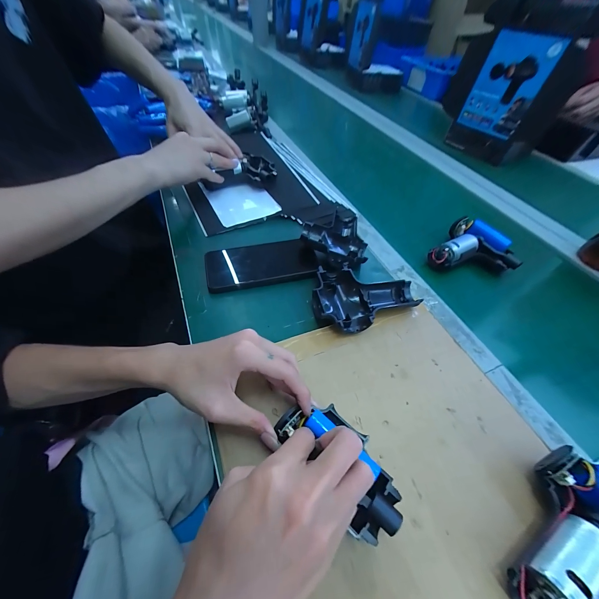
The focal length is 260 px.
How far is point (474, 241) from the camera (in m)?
0.42
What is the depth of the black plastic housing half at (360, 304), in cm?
35.7
